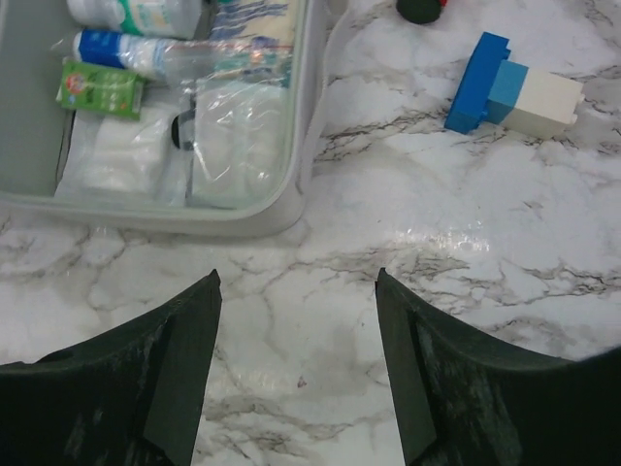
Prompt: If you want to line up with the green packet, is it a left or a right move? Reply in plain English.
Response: To grasp the green packet, the jaws have to slide left.

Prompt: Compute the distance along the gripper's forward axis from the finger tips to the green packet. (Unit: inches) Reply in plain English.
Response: Looking down the gripper's axis, the fingertips are behind the green packet by 7.6 inches.

